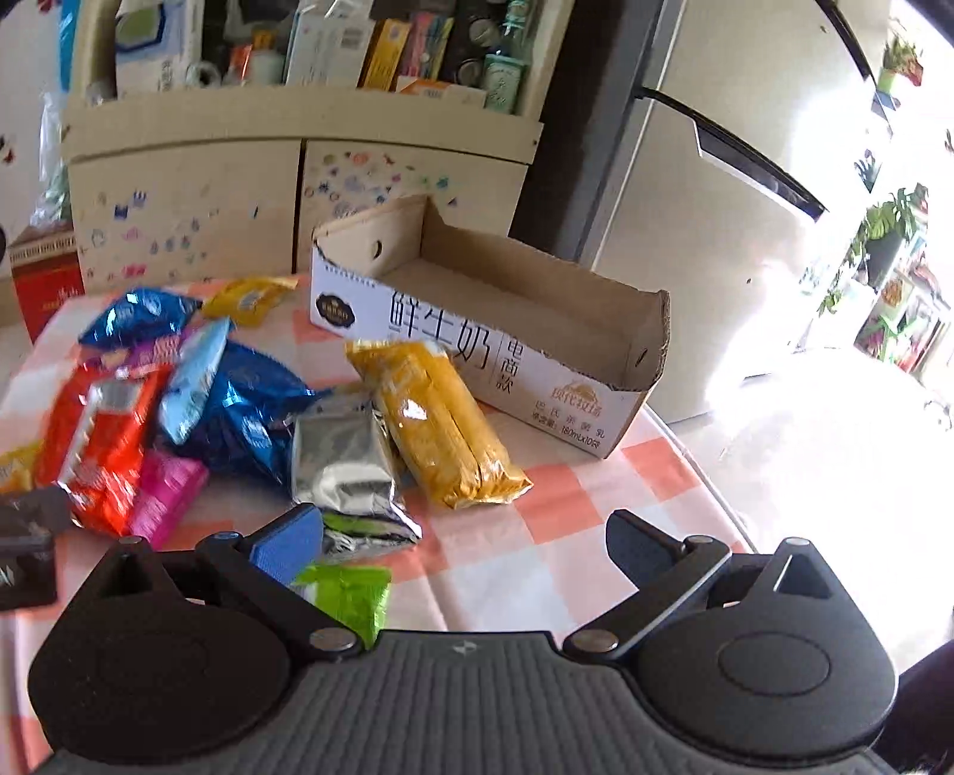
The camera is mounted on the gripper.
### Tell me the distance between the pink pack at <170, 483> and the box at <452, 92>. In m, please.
0.476 m.

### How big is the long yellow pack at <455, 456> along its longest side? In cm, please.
11.7 cm.

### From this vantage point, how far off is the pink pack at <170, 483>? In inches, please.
7.8 in.

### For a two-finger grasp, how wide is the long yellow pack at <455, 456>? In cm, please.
5.3 cm.

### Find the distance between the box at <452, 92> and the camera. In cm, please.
41.4 cm.

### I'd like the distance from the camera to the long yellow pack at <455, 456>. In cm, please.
23.8 cm.

